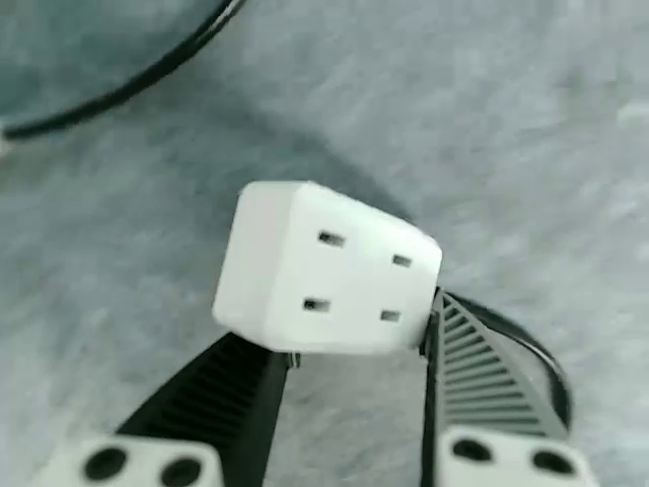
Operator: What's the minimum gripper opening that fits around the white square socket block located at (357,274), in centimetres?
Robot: Roughly 3.4cm
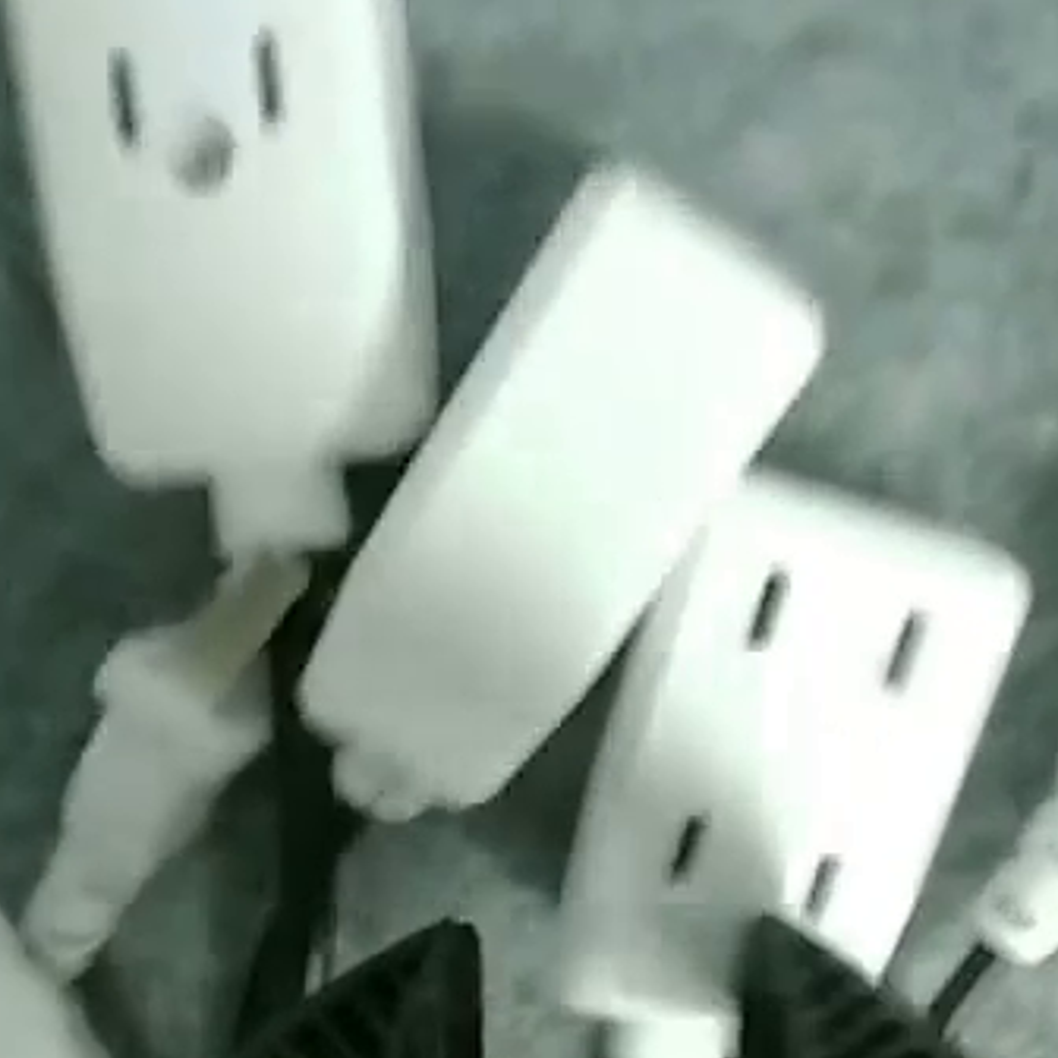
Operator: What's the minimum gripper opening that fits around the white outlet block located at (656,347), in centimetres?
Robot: Roughly 2.3cm
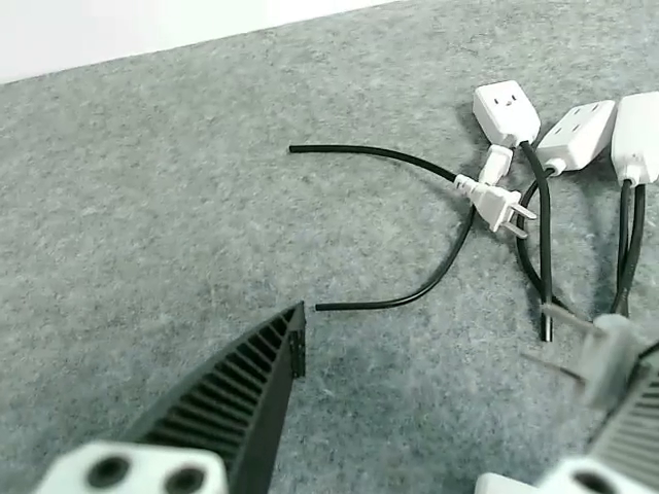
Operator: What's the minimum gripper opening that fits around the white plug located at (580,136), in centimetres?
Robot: Roughly 3.0cm
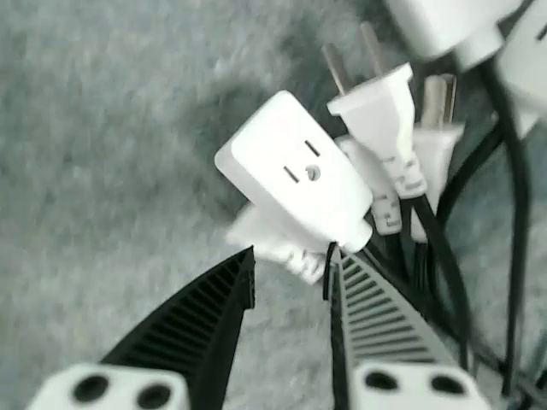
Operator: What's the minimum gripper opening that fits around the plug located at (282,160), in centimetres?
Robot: Roughly 3.2cm
